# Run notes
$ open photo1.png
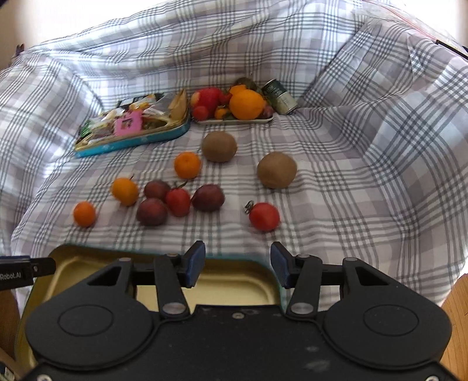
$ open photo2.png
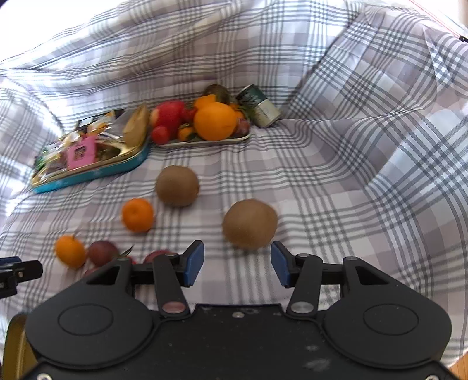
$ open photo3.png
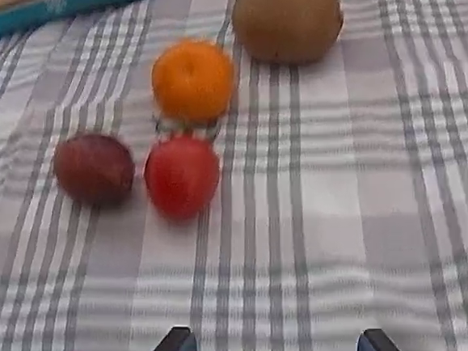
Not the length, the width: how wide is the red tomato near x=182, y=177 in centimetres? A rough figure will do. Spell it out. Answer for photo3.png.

three centimetres

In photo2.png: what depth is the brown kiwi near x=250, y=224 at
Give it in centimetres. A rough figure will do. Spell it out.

twenty-one centimetres

